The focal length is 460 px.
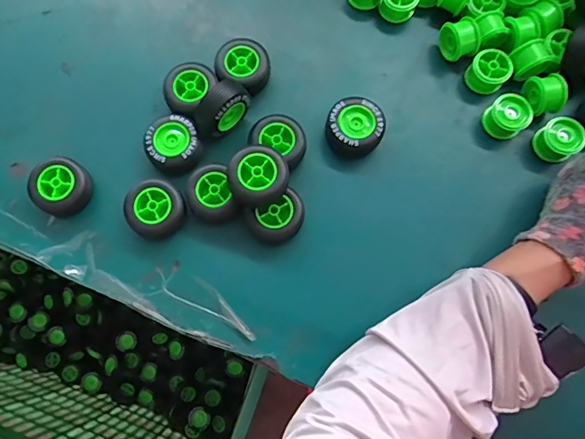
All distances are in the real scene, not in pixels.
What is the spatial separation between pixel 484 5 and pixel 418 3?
5.6cm

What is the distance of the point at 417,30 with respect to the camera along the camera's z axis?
436 mm

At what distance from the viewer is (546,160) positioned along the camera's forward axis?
0.413 m

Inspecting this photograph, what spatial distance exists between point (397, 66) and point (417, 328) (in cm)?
23.8

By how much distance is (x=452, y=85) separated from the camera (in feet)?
1.393

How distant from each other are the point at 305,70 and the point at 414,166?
0.132 meters

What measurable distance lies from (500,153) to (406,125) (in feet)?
0.282

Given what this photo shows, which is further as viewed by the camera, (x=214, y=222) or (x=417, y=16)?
(x=417, y=16)

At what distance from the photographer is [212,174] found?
38.0cm

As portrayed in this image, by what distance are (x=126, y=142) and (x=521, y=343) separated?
0.354 m

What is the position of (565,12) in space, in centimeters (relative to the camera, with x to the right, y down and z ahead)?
(24.0, -18.2, 41.9)

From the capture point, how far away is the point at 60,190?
0.379 metres

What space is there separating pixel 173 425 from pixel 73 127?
0.727 m

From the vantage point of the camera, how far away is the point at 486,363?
320 mm

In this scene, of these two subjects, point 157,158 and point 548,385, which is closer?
point 548,385

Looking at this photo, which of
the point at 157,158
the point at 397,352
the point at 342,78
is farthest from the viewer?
the point at 342,78

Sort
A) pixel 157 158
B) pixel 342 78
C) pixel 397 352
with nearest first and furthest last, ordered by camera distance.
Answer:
pixel 397 352 < pixel 157 158 < pixel 342 78

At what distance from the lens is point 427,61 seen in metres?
0.431

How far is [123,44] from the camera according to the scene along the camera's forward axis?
1.409ft

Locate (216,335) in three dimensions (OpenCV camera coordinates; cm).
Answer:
(-6.2, 9.5, 37.2)

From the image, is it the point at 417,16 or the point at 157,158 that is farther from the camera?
the point at 417,16

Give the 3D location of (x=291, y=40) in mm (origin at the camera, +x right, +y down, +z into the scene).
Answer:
(-2, -164, 420)

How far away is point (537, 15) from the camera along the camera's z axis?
412 mm
